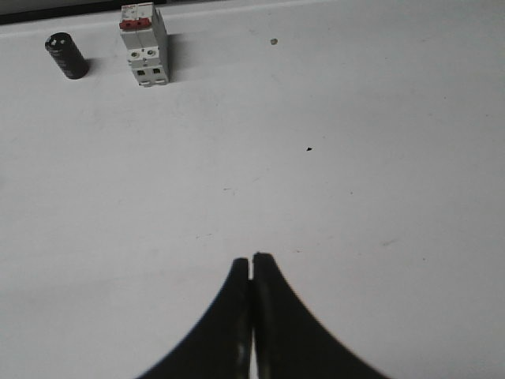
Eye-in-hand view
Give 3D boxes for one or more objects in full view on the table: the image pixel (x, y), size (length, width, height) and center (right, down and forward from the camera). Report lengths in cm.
1. gray circuit breaker: [143, 31]; [5.6, 3.9, 7.3]; [-11.8, -16.1, 43.6] cm

